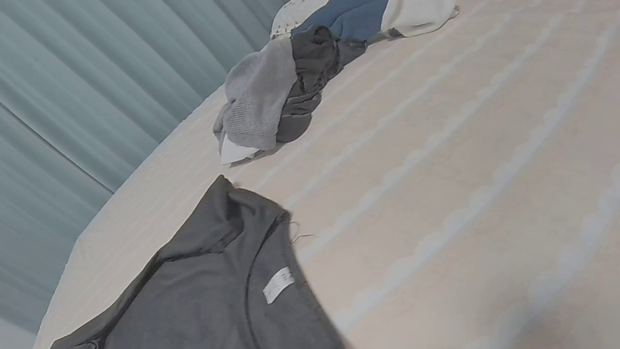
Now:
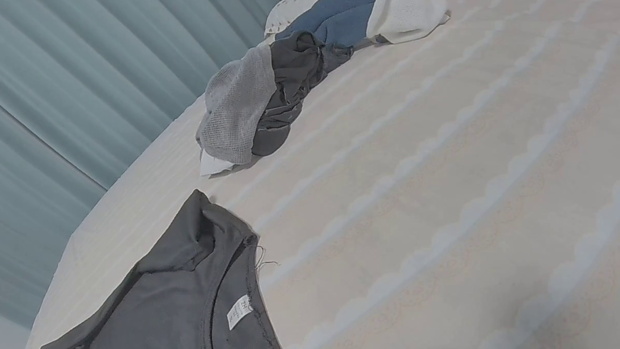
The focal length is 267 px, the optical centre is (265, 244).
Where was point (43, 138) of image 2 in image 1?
[50, 140]
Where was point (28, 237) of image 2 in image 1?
[34, 240]
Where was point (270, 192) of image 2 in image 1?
[298, 173]
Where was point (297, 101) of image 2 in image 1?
[316, 92]
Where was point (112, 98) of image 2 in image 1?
[120, 100]
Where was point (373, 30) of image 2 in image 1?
[388, 24]
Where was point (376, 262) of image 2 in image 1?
[418, 224]
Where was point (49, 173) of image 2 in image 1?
[56, 175]
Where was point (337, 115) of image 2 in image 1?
[359, 101]
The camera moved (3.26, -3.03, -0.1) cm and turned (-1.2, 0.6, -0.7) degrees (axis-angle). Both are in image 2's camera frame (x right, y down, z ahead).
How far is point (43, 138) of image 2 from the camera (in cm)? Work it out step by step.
Match in image 1: (50, 140)
Lens distortion: too large to triangulate
Depth: about 118.1 cm
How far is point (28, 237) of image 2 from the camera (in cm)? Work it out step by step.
Match in image 1: (34, 240)
Lens distortion: too large to triangulate
Depth: about 145.8 cm
